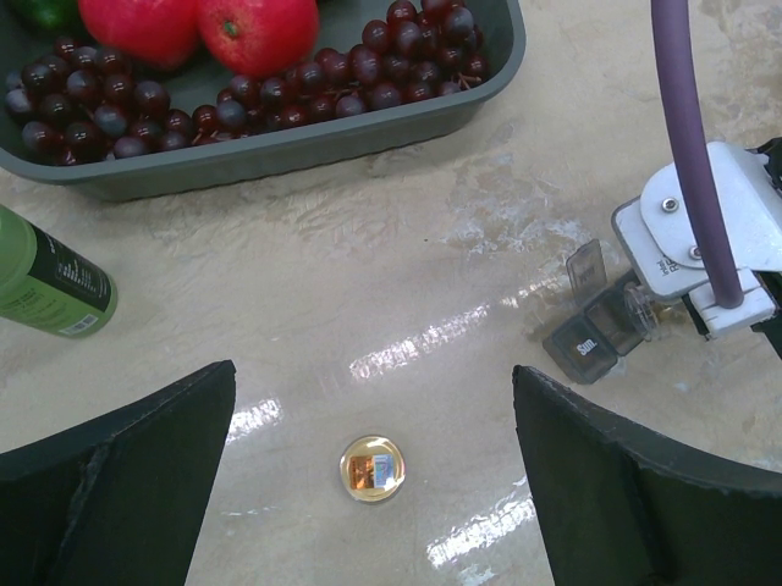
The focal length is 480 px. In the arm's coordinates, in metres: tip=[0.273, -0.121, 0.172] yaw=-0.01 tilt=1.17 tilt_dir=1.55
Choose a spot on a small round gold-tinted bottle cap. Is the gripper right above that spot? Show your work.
Small round gold-tinted bottle cap: pixel (373, 463)
Going straight down, the gripper lands at: (375, 417)
Offset right in the image ≈ -0.001 m
Offset up in the image ≈ -0.027 m
Image right, in the arm's axes = (cos(yaw), sin(yaw)) = (cos(-0.01), sin(-0.01)) = (1.000, -0.010)
Image up, in the arm's axes = (-sin(yaw), cos(yaw)) = (0.010, 1.000)
Move = offset right × image right + offset up × image up = -0.001 × (1.000, -0.010) + (-0.027) × (0.010, 1.000) = (-0.001, -0.027) m
Goal = tip + move = (0.273, -0.121) + (-0.001, -0.027) = (0.272, -0.148) m
Distance to move = √((-0.001)² + (-0.027)²) = 0.027 m
Lined up (within 0.02 m)? 0.027 ≥ 0.02, so no
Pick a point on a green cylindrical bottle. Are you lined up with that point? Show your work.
Green cylindrical bottle: pixel (55, 292)
Going straight down, the gripper lands at: (375, 417)
Offset right in the image ≈ -0.170 m
Offset up in the image ≈ 0.057 m
Image right, in the arm's axes = (cos(yaw), sin(yaw)) = (cos(-0.01), sin(-0.01)) = (1.000, -0.010)
Image up, in the arm's axes = (-sin(yaw), cos(yaw)) = (0.010, 1.000)
Move = offset right × image right + offset up × image up = -0.170 × (1.000, -0.010) + 0.057 × (0.010, 1.000) = (-0.169, 0.059) m
Goal = tip + move = (0.273, -0.121) + (-0.169, 0.059) = (0.104, -0.062) m
Distance to move = √((-0.169)² + 0.059²) = 0.179 m
Lined up (within 0.02 m)? 0.179 ≥ 0.02, so no
